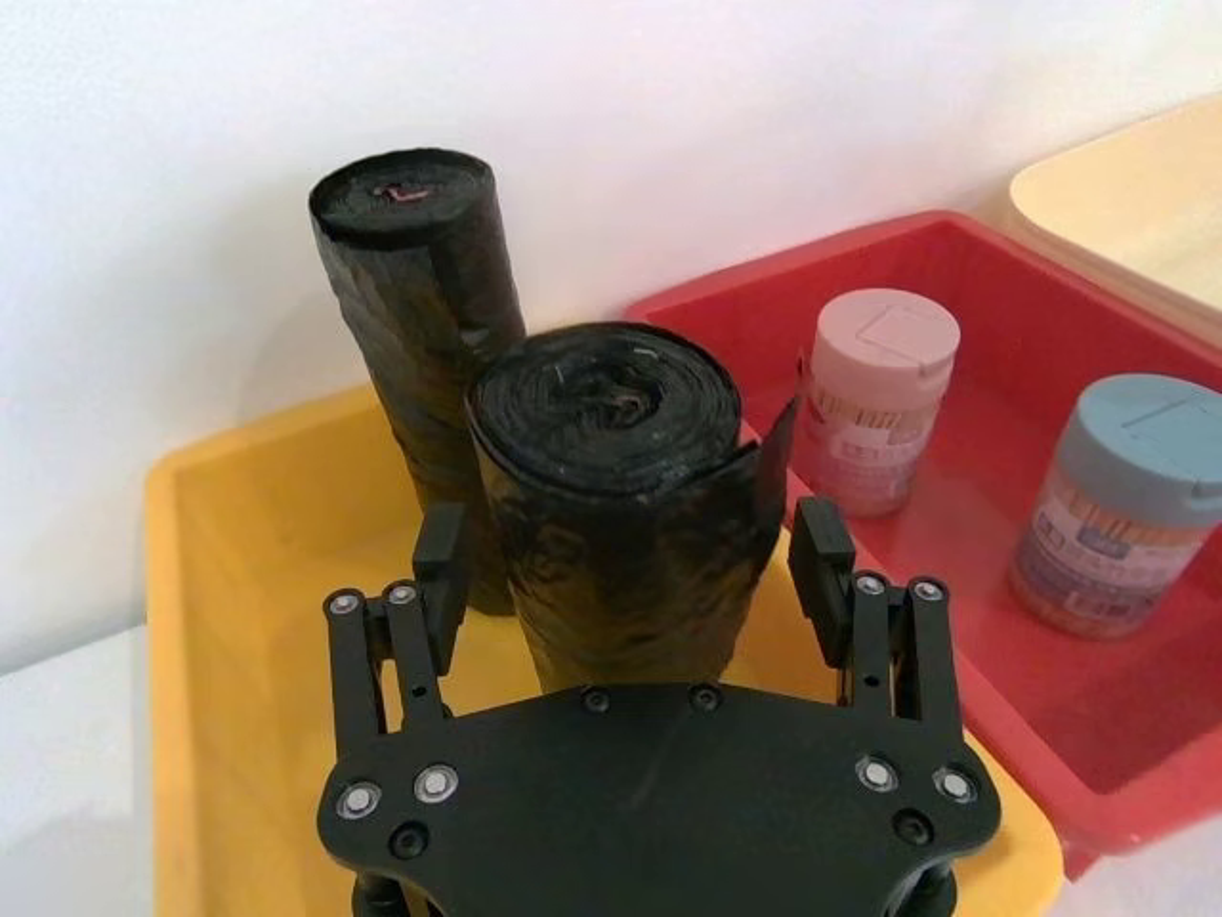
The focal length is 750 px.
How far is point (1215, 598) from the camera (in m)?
0.279
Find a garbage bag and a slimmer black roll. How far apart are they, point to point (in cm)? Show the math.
Garbage bag: at (611, 440), depth ≈ 12.0 cm
Slimmer black roll: at (411, 287), depth ≈ 18.2 cm
Difference across the image ≈ 6.2 cm
Depth difference = 18.2 − 12.0 = 6.2 cm
Total distance = √(difference across the image² + depth difference²) = √(6.2² + 6.2²) = 8.8 cm
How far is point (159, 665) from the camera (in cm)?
20.6
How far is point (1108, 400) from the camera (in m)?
0.236
